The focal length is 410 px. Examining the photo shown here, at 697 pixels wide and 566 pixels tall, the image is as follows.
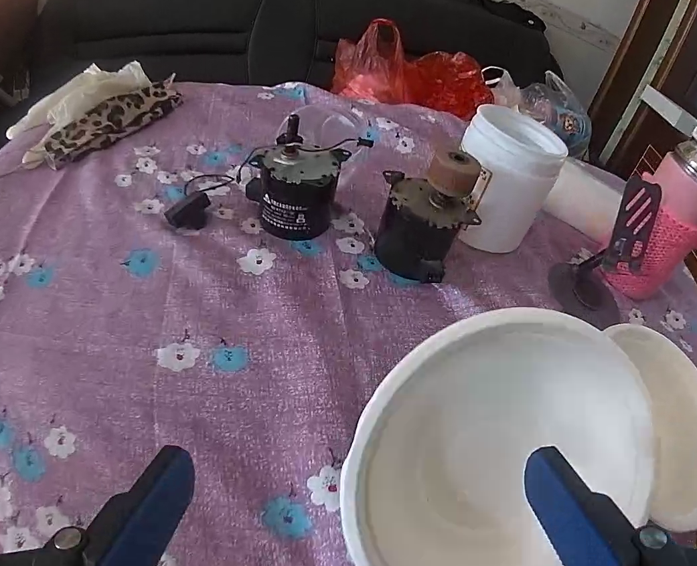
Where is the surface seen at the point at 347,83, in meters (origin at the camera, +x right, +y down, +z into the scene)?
(-0.006, -0.508, 0.959)

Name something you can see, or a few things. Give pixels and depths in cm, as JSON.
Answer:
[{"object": "purple bench", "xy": [227, 349], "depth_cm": 23.3}]

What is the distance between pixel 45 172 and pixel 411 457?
0.411 metres

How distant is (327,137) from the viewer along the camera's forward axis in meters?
0.311

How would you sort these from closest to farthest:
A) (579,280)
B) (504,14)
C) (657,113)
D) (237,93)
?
(579,280) → (237,93) → (657,113) → (504,14)

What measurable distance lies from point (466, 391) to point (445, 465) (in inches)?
1.39

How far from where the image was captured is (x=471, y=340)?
16.4 cm

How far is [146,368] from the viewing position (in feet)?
0.706

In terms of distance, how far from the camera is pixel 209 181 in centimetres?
34.4

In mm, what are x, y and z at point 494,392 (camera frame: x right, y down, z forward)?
(66, 49, 174)

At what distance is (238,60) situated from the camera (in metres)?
1.100

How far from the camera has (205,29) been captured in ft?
3.462

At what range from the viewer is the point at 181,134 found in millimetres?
391

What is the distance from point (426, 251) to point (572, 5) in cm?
167.5

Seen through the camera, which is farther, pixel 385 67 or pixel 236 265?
pixel 385 67

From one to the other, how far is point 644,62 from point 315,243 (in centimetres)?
158.0

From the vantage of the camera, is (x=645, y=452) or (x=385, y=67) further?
(x=385, y=67)

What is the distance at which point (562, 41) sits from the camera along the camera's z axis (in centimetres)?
131.1
